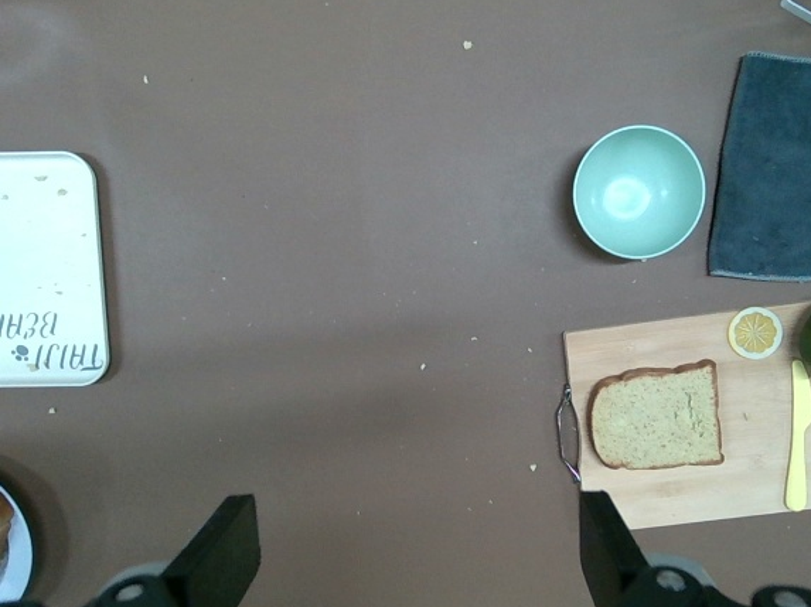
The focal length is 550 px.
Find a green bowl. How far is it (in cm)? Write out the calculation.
Location: (640, 178)
Edges: (639, 126), (639, 258)
Apparent size = 258 - 126 = 132 px
Actual size ≈ 13.4 cm
Depth = focal length × actual size / apparent size = 550 × 13.4 / 132 = 55.8 cm
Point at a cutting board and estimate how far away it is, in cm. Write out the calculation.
Location: (740, 487)
Edges: (579, 432), (789, 407)
Apparent size = √((789 - 579)² + (432 - 407)²) = 211 px
Actual size ≈ 23.7 cm
Depth = focal length × actual size / apparent size = 550 × 23.7 / 211 = 61.8 cm
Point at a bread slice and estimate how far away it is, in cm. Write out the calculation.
Location: (656, 420)
Edges: (590, 421), (717, 411)
Apparent size = √((717 - 590)² + (421 - 411)²) = 127 px
Actual size ≈ 14.2 cm
Depth = focal length × actual size / apparent size = 550 × 14.2 / 127 = 61.5 cm
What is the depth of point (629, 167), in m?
0.59
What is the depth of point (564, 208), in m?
0.61
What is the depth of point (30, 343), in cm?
62.8
